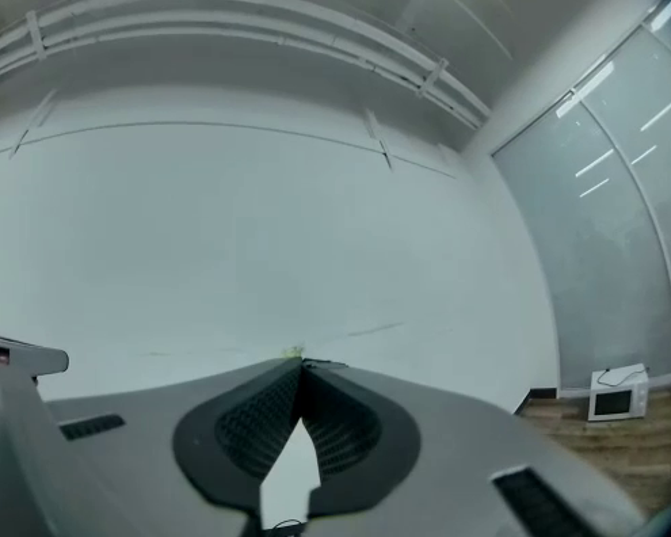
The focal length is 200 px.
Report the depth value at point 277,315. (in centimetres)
72.3 centimetres
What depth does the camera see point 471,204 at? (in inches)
68.4 inches
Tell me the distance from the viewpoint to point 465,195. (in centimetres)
174.4 centimetres
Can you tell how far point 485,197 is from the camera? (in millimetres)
1893 millimetres
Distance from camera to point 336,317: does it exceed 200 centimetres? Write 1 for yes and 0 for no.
0
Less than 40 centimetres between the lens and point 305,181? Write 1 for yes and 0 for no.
0
